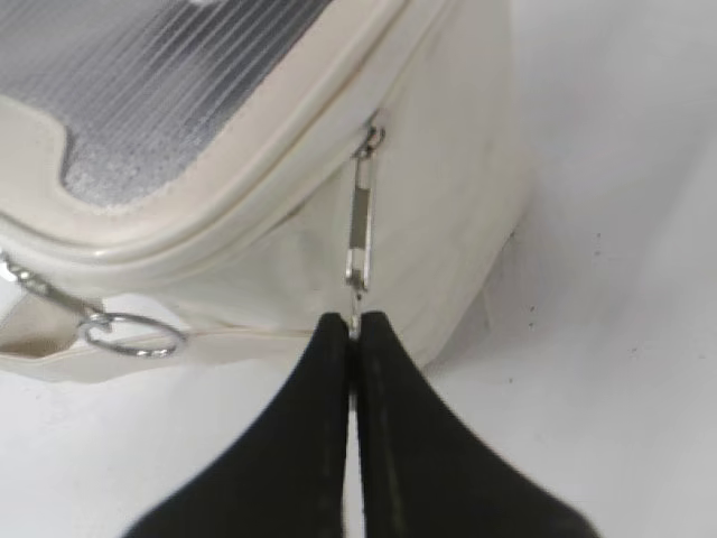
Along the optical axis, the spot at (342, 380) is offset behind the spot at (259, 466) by 2.6 centimeters.
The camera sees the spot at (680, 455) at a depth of 17.9 centimeters.
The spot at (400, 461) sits 6.9 centimeters from the camera.
